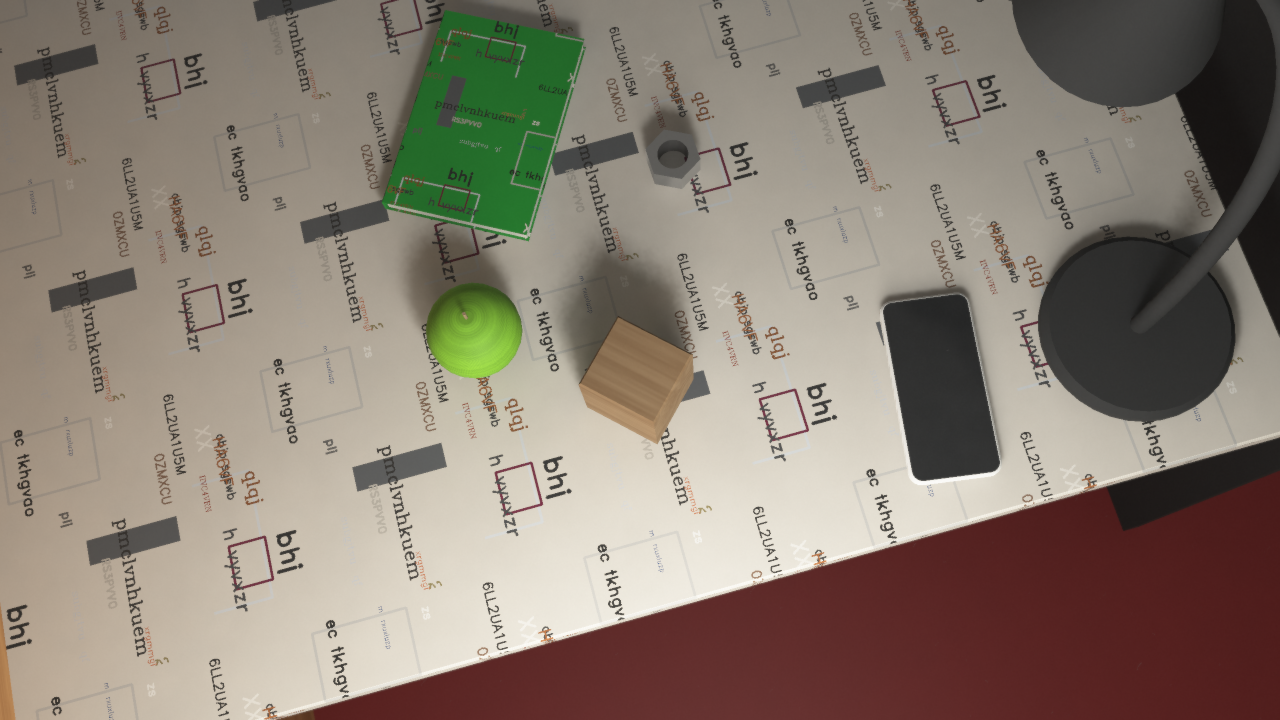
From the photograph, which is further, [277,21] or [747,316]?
[277,21]

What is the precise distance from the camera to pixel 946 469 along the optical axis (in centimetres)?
92.4

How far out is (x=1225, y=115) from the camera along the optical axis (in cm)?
111.4

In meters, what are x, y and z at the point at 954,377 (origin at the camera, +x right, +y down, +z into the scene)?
(0.235, 0.013, 0.942)

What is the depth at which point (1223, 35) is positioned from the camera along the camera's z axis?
3.551 feet

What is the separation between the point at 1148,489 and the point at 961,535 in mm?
242

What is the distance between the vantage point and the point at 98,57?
105.6 cm

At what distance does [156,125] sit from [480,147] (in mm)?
275

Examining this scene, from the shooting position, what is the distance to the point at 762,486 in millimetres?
935

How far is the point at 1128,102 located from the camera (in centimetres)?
74.0

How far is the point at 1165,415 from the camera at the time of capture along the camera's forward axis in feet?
3.020

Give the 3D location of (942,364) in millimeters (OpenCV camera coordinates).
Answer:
(227, 3, 945)

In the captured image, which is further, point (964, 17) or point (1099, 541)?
point (1099, 541)

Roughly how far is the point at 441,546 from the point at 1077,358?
19.36 inches

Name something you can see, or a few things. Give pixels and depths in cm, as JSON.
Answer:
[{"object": "nut", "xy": [673, 144], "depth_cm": 99.8}, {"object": "phone", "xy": [939, 389], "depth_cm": 94.0}]

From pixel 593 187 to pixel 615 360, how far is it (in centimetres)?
18.1

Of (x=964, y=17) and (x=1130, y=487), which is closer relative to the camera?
(x=964, y=17)

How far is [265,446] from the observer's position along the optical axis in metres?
0.961
